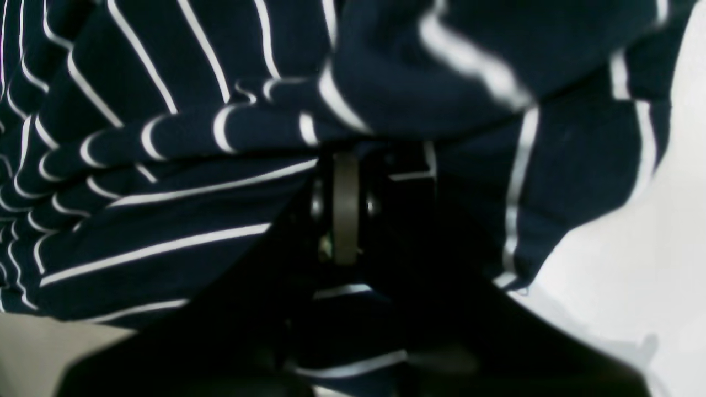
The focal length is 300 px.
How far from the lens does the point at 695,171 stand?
81 millimetres

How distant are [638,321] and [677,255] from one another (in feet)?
0.079

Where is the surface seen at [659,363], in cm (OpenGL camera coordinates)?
(9.9, -5.3, -9.6)

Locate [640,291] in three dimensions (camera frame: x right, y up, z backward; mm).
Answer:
(88, -28, -92)

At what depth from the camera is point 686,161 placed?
0.264 ft

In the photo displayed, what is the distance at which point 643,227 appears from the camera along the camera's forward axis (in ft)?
0.286

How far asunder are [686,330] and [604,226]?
0.142 feet

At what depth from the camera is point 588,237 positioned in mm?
91

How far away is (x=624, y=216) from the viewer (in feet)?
0.286

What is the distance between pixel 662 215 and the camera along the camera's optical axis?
85 millimetres

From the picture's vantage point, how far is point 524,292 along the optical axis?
0.320 feet

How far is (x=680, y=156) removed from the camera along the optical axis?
80mm

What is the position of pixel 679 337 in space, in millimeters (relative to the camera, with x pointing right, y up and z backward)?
(102, -43, -92)

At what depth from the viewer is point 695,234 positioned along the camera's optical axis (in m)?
0.084
